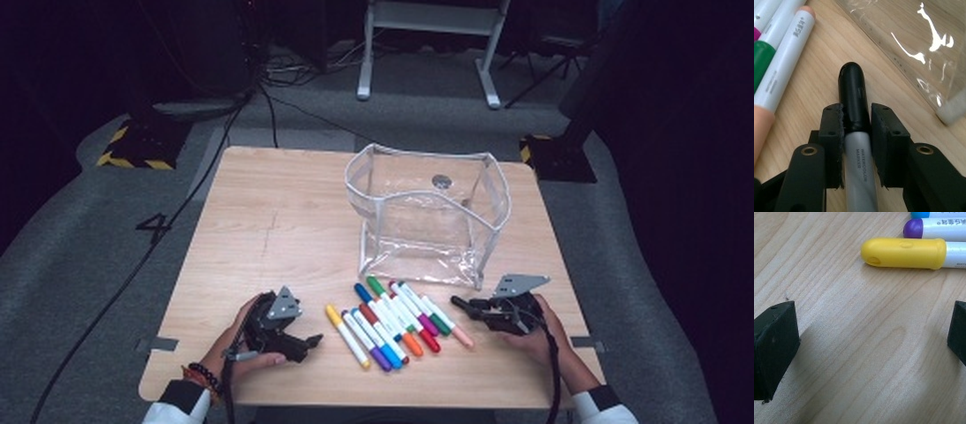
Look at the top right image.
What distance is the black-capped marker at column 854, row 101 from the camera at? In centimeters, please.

It's roughly 9.7 centimeters from the lens.

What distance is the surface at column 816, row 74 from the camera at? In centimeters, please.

It's roughly 12.9 centimeters from the lens.

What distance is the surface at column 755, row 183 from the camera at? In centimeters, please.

It's roughly 5.3 centimeters from the lens.

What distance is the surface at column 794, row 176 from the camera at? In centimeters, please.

It's roughly 5.4 centimeters from the lens.

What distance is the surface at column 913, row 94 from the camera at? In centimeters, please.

It's roughly 12.9 centimeters from the lens.

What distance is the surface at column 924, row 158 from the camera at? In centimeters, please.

It's roughly 6.5 centimeters from the lens.

